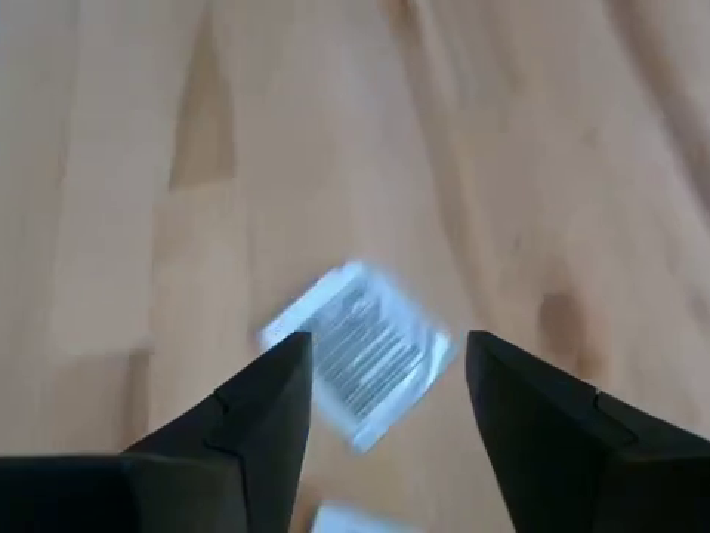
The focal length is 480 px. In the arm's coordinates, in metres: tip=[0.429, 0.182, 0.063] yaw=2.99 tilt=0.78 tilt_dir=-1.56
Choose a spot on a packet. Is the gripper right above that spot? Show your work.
Packet: at (357, 351)
Spot straight below the gripper: (409, 394)
Gap right in the picture ~ -0.019 m
Gap up in the picture ~ 0.015 m
Picture right, in the arm's axes = (cos(yaw), sin(yaw)) = (cos(2.99), sin(2.99)) = (-0.989, 0.151)
Picture up, in the arm's axes = (-sin(yaw), cos(yaw)) = (-0.151, -0.989)
Move = gap right * picture right + gap up * picture up = -0.019 * (-0.989, 0.151) + 0.015 * (-0.151, -0.989) = (0.017, -0.018) m
Goal = tip + move = (0.429, 0.182) + (0.017, -0.018) = (0.446, 0.164) m
Length of the move = sqrt(0.017**2 + (-0.018)**2) = 0.025 m
Lined up (within 0.02 m)? 0.025 >= 0.02, so no
